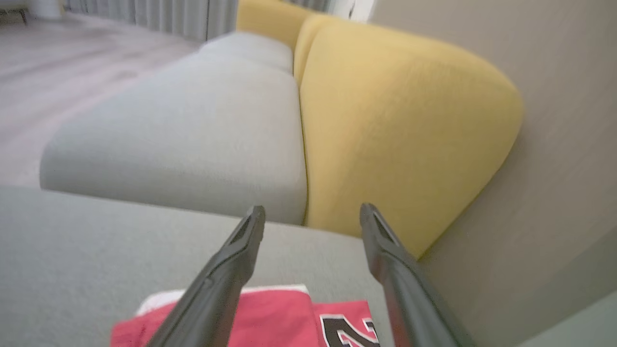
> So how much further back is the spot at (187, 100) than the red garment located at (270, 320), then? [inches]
18.3
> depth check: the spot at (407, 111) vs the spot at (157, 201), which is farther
spot at (157, 201)
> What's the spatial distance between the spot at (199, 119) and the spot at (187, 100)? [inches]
4.5
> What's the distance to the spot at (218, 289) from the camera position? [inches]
2.7
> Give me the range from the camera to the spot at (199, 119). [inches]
23.4
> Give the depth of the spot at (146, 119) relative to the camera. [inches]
21.1
